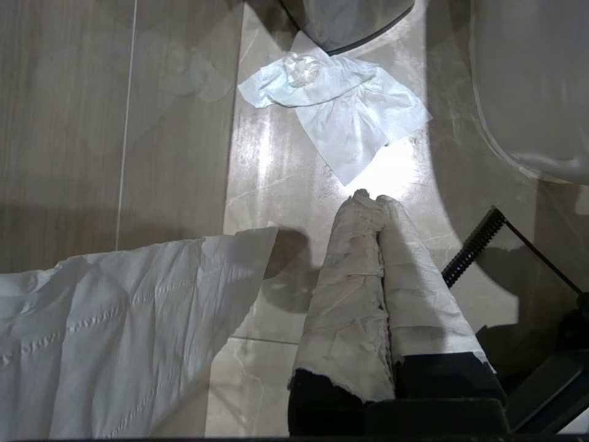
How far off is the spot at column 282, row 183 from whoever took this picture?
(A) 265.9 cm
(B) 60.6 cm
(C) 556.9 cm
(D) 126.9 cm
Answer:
B
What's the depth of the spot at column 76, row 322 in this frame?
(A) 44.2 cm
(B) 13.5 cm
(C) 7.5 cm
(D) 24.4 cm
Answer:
B
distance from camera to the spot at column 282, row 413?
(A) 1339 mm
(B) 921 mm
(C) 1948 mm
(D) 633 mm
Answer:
D
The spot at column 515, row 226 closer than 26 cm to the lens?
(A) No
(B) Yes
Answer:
A
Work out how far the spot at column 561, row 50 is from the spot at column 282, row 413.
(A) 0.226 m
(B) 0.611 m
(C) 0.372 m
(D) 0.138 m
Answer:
B
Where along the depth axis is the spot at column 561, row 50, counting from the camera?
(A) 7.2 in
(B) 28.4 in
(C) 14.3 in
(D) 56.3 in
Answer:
C
